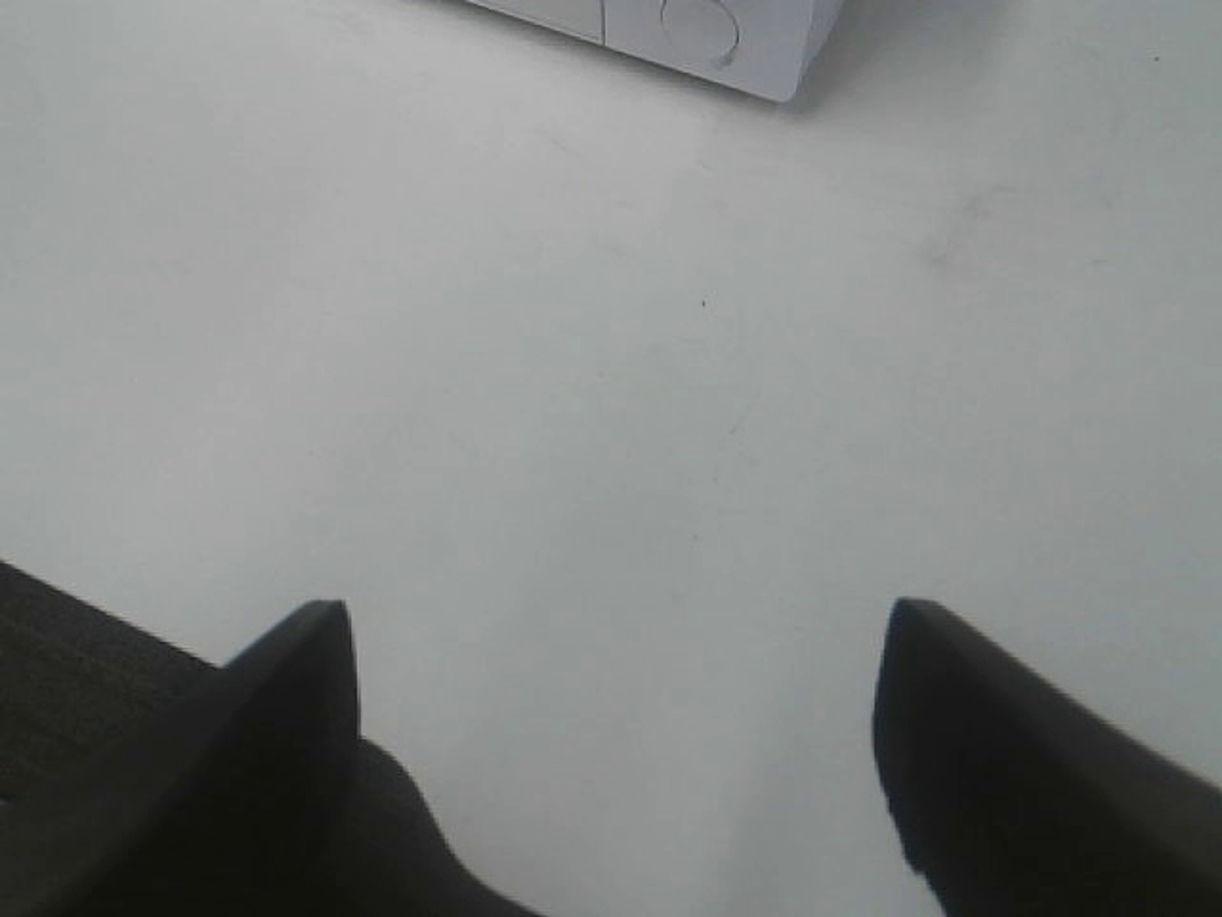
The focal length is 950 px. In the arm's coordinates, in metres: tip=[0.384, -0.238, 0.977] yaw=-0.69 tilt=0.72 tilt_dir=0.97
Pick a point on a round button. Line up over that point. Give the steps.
Round button: at (711, 37)
Going straight down, the gripper lands at: (644, 734)
Offset right in the picture ≈ 0.033 m
Offset up in the picture ≈ 0.289 m
Picture right, in the arm's axes = (cos(yaw), sin(yaw)) = (cos(-0.69), sin(-0.69)) = (0.771, -0.637)
Picture up, in the arm's axes = (-sin(yaw), cos(yaw)) = (0.637, 0.771)
Move = offset right * picture right + offset up * picture up = 0.033 * (0.771, -0.637) + 0.289 * (0.637, 0.771) = (0.210, 0.202) m
New position = tip + move = (0.384, -0.238) + (0.210, 0.202) = (0.594, -0.036) m
Distance to move = sqrt(0.210^2 + 0.202^2) = 0.291 m
Lined up to begin with (within 0.02 m)? 0.291 >= 0.02, so no
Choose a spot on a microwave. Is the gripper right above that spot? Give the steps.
Microwave: at (753, 46)
Going straight down, the gripper lands at: (644, 734)
Offset right in the picture ≈ 0.051 m
Offset up in the picture ≈ 0.281 m
Picture right, in the arm's axes = (cos(yaw), sin(yaw)) = (cos(-0.69), sin(-0.69)) = (0.771, -0.637)
Picture up, in the arm's axes = (-sin(yaw), cos(yaw)) = (0.637, 0.771)
Move = offset right * picture right + offset up * picture up = 0.051 * (0.771, -0.637) + 0.281 * (0.637, 0.771) = (0.218, 0.184) m
New position = tip + move = (0.384, -0.238) + (0.218, 0.184) = (0.602, -0.054) m
Distance to move = sqrt(0.218^2 + 0.184^2) = 0.285 m
Lined up (within 0.02 m)? 0.285 >= 0.02, so no
